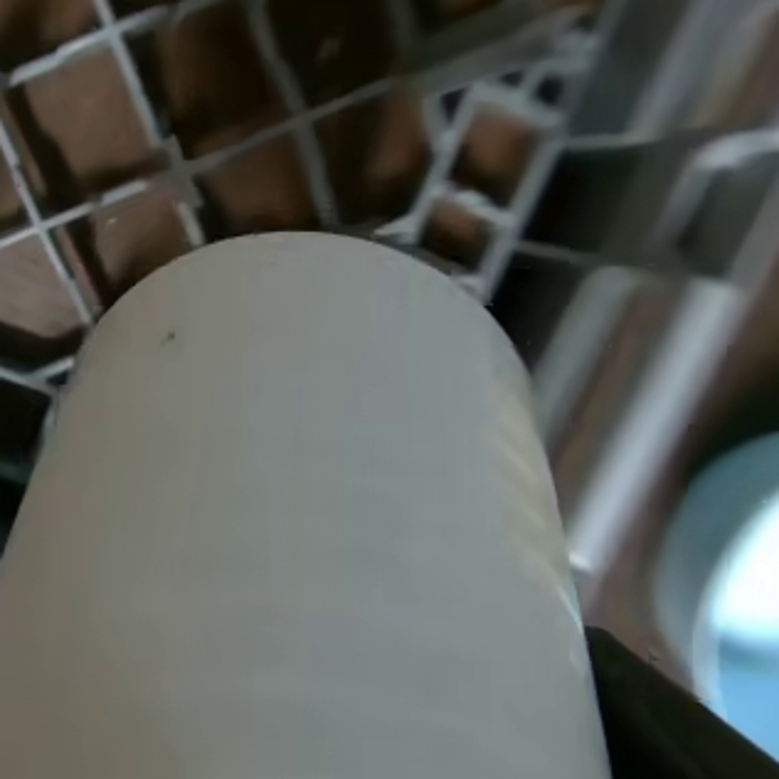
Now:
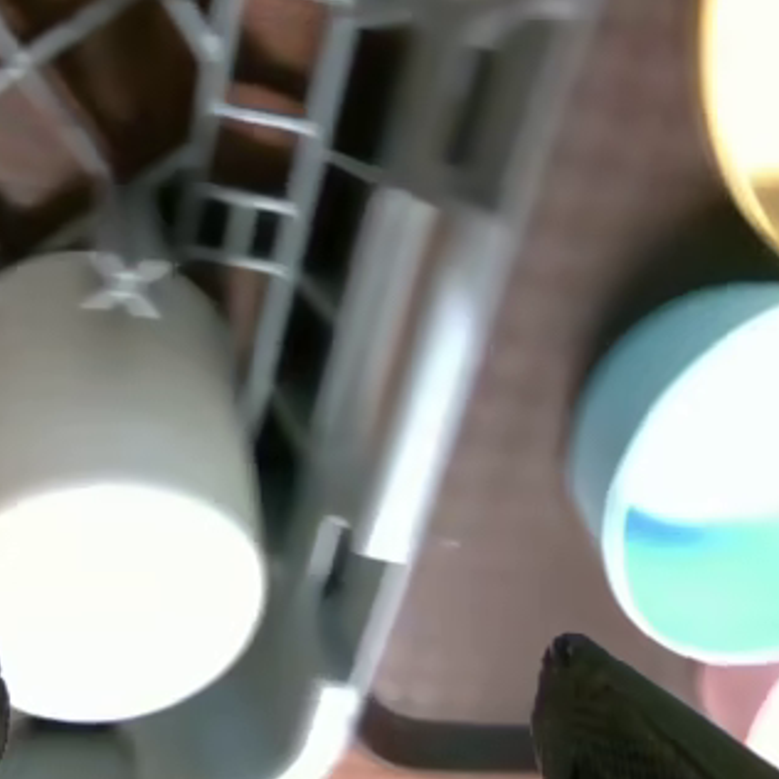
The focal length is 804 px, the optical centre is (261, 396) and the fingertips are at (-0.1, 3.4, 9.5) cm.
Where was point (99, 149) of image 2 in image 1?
[336, 203]
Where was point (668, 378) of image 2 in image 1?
[754, 506]
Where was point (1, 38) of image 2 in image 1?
[291, 93]
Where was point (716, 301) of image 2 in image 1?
out of view
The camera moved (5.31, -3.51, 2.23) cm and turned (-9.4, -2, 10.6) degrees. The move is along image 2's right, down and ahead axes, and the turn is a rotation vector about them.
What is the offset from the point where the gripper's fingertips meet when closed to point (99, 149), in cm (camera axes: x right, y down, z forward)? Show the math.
Match in image 1: (336, 203)
Lens distortion: small
Without the rotation = (336, 203) rotated by (9.4, 2, -10.6) degrees = (318, 42)
Disparity in x = 318 − 99 = 219 px
Pixels from centre = 318 − 261 = 57 px
Depth = (focal length × move right − pixels from centre × move ahead) / disparity = (804 × 5.31 − 57 × 2.23) / 219 = (4269.24 − 127.11) / 219 = 4142.13 / 219 = 18.9 cm
Right of the camera = (x − centre x) × depth / focal length = (99 − 261) × 18.9 / 804 = -3.8 cm
Down from the camera = (y − centre y) × depth / focal length = (149 − 396) × 18.9 / 804 = -5.8 cm
Offset = (right, down, depth) − fingertips = (-3.8, -5.8, 18.9) − (-0.1, 3.4, 9.5) = (-3.7, -9.2, 9.4) cm
Between the fingers? no
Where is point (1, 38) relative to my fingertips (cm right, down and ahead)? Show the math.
Match in image 1: (291, 93)
Lens distortion: small
Without the rotation = (291, 93) rotated by (9.4, 2, -10.6) degrees = (249, -72)
Disparity in x = 249 − 1 = 248 px
Pixels from centre = 249 − 261 = -12 px
Depth = (focal length × move right − pixels from centre × move ahead) / disparity = (804 × 5.31 − (-12) × 2.23) / 248 = (4269.24 − (-26.76)) / 248 = 4296 / 248 = 17.3 cm
Right of the camera = (x − centre x) × depth / focal length = (1 − 261) × 17.3 / 804 = -5.6 cm
Down from the camera = (y − centre y) × depth / focal length = (38 − 396) × 17.3 / 804 = -7.7 cm
Offset = (right, down, depth) − fingertips = (-5.6, -7.7, 17.3) − (-0.1, 3.4, 9.5) = (-5.5, -11.1, 7.8) cm
Between the fingers? no
